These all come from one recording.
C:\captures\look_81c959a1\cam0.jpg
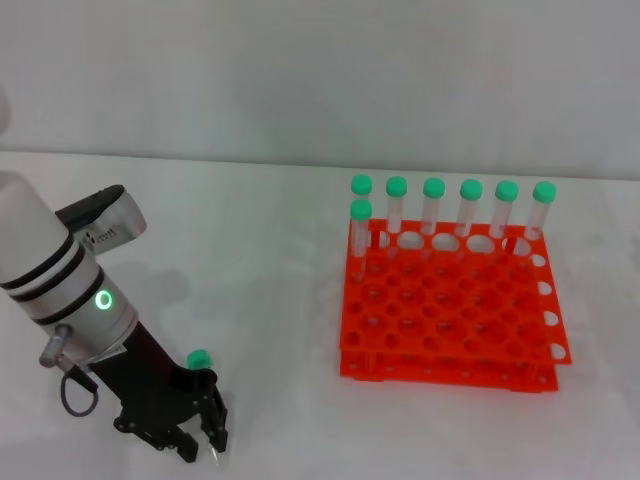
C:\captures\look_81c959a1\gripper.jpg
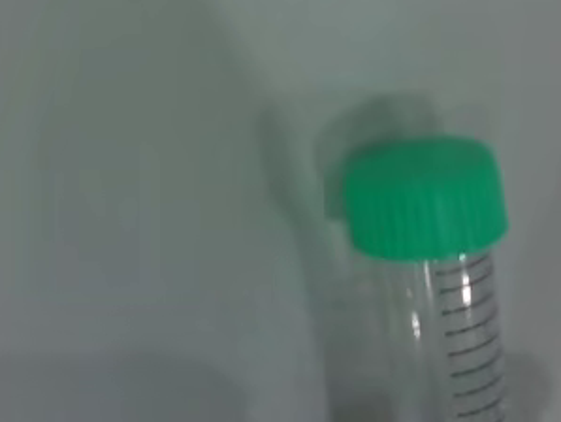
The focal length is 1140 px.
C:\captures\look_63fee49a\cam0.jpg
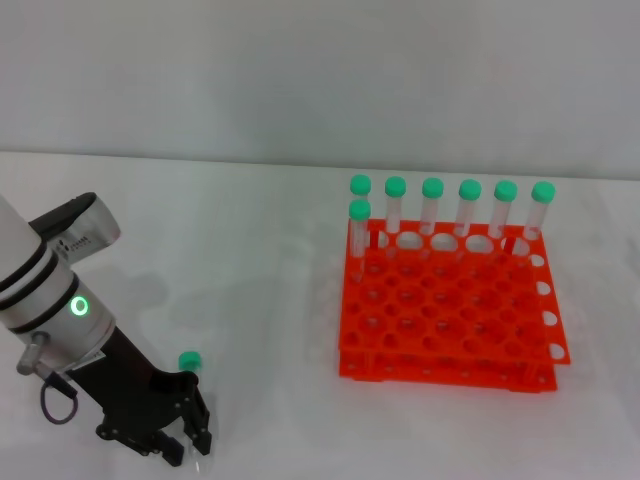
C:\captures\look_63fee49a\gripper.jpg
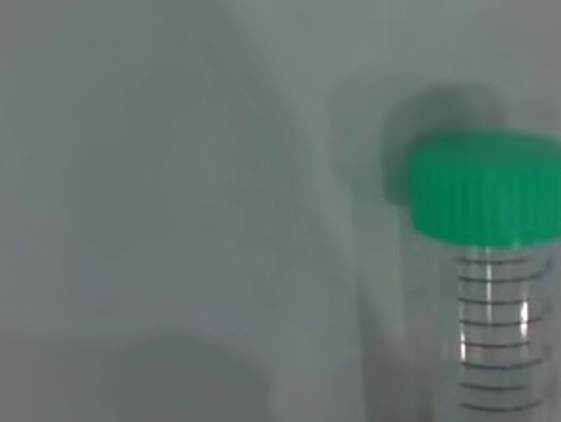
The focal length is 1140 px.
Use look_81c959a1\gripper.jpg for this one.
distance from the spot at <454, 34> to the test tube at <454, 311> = 47 mm
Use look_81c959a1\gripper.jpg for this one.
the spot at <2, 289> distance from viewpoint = 172 mm
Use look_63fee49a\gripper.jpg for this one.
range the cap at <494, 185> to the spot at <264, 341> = 47 mm
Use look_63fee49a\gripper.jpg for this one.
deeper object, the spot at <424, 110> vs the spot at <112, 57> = the spot at <424, 110>
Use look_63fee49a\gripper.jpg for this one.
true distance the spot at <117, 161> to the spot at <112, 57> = 16 mm
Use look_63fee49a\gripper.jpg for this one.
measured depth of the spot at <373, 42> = 189 mm
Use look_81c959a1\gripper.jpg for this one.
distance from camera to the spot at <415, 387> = 204 mm
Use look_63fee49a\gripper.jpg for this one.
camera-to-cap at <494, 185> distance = 180 mm
